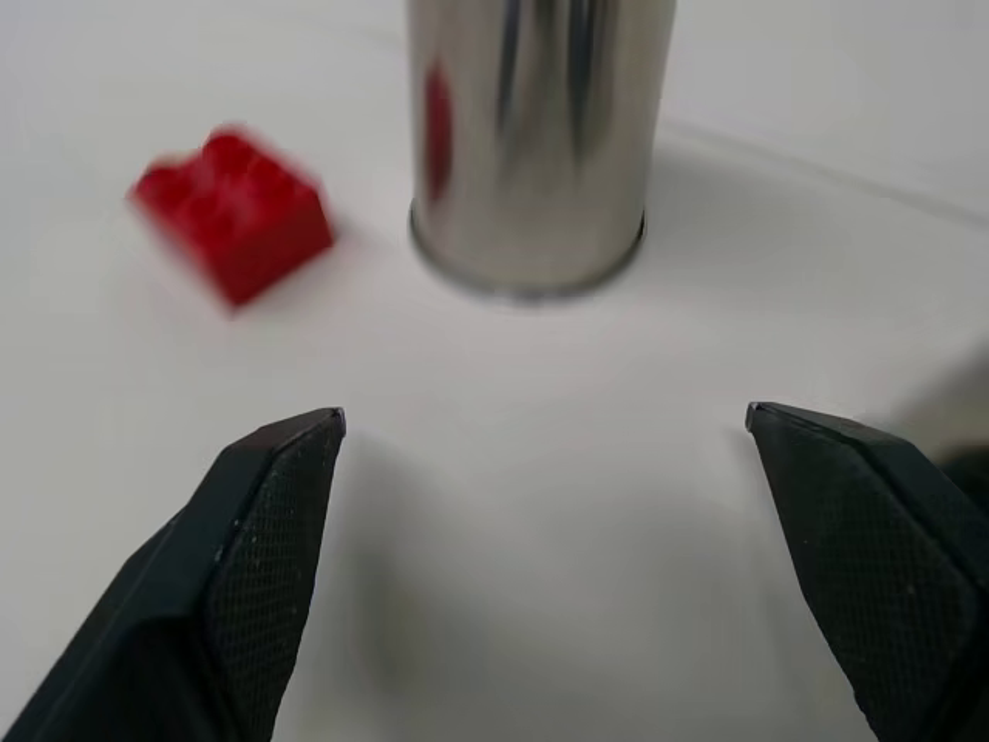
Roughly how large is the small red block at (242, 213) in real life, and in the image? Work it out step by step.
True span ≈ 3.7 cm
Edges: (189, 156), (294, 268)
Span in the image = √((294 − 189)² + (268 − 156)²) = 154 px
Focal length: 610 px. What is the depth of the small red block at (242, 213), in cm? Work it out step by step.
Distance = focal length × true span ÷ span in the image = 610 × 3.7 ÷ 154 = 14.7 cm
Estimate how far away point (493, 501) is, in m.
0.12
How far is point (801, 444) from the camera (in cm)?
8.7
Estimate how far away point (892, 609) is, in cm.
6.6
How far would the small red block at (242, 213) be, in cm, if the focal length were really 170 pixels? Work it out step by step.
Distance = focal length × true span ÷ span in the image = 170 × 3.7 ÷ 154 = 4.1 cm
